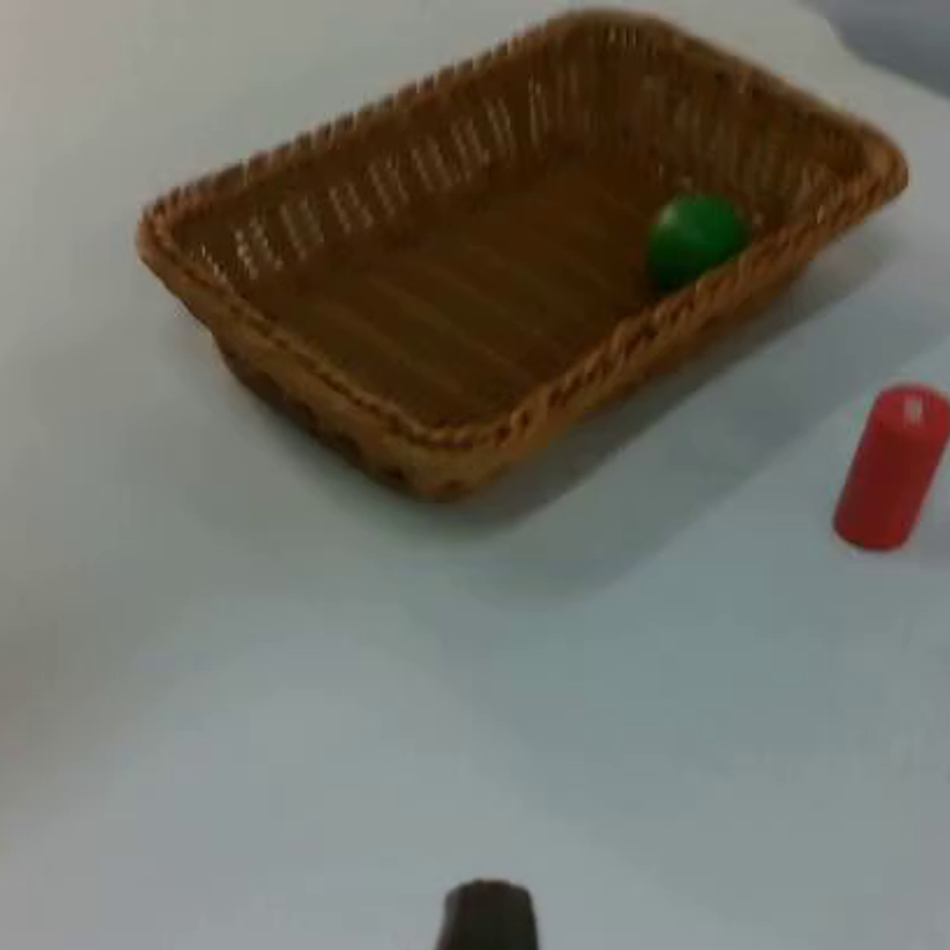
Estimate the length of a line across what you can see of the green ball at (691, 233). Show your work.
Physical span: about 4.1 cm
Endpoints: (648, 260), (734, 209)
Span in pixels = sqrt((734 - 648)^2 + (260 - 209)^2) = 100 px
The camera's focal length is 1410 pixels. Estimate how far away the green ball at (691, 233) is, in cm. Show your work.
Distance from the camera = focal length * physical span / span in pixels = 1410 * 4.1 / 100 = 57.8 cm
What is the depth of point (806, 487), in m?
0.56
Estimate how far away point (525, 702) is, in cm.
48.7
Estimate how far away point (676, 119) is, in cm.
68.1
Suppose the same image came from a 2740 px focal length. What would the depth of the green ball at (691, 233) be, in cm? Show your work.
Distance from the camera = focal length * physical span / span in pixels = 2740 * 4.1 / 100 = 112.3 cm
